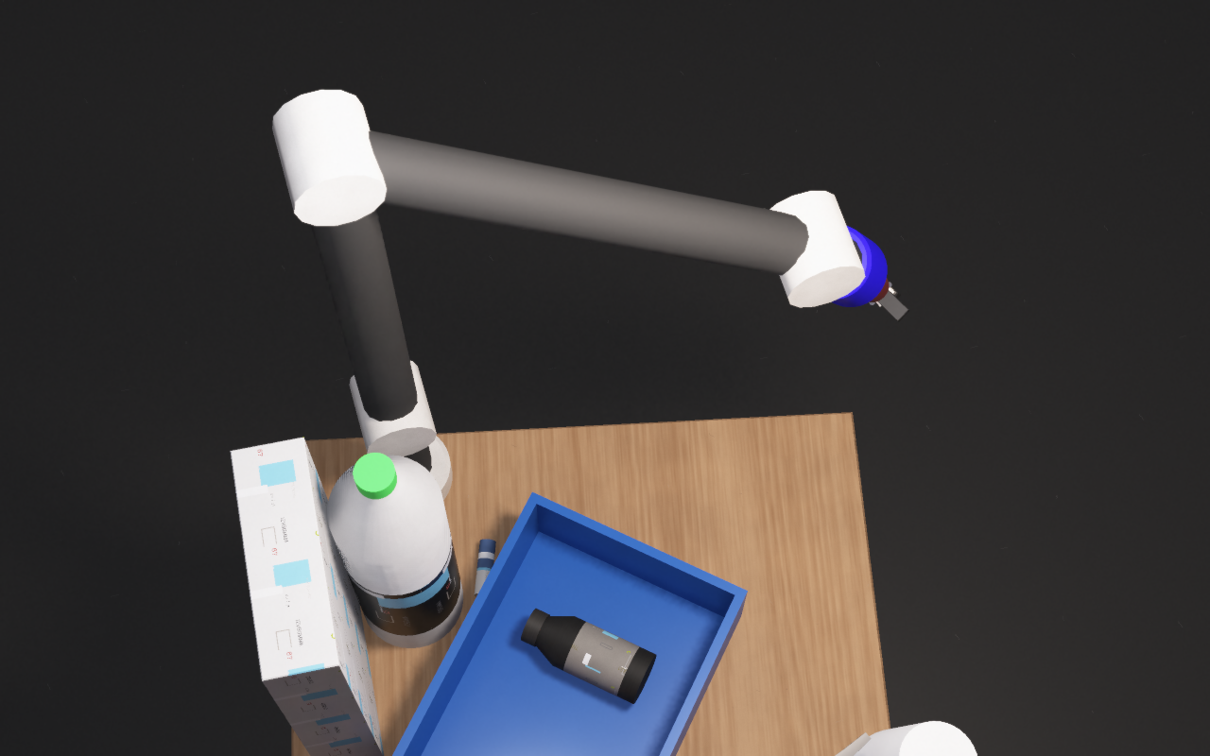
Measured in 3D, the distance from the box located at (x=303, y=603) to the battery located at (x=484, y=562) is 0.3 metres.
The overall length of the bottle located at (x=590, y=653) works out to 0.1 metres.
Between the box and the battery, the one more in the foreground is the box.
